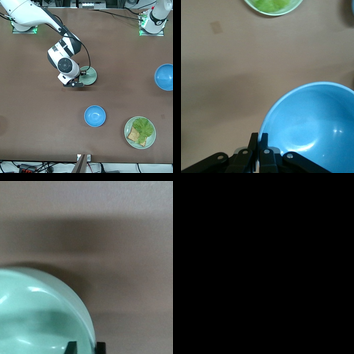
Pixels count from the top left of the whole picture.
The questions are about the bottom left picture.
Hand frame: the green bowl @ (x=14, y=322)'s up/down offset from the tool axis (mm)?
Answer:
14 millimetres up
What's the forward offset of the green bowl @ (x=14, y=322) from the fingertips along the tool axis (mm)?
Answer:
40 millimetres
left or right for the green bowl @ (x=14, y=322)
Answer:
left
